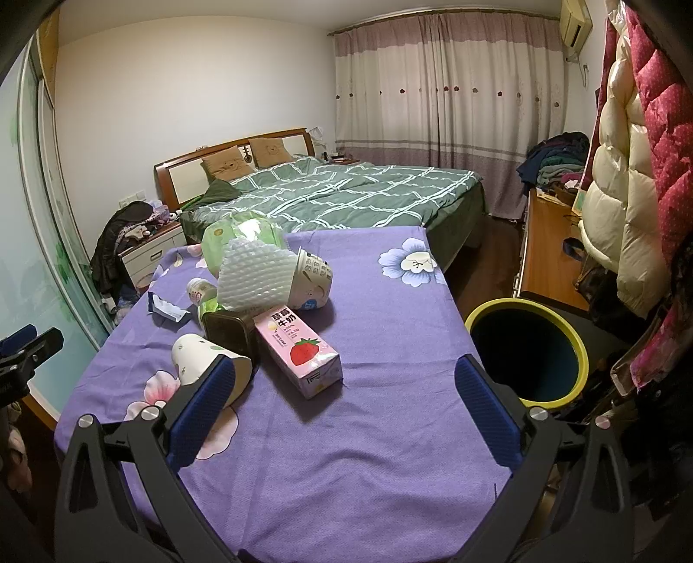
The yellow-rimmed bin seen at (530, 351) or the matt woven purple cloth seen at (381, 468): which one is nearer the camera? The matt woven purple cloth.
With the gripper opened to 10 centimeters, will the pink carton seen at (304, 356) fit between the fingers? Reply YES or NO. YES.
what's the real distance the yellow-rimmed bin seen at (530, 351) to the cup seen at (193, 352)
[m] ~0.544 meters.
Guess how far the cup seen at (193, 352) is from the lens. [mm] ~244 millimeters.
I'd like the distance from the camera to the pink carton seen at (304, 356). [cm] ~25.3 centimeters.
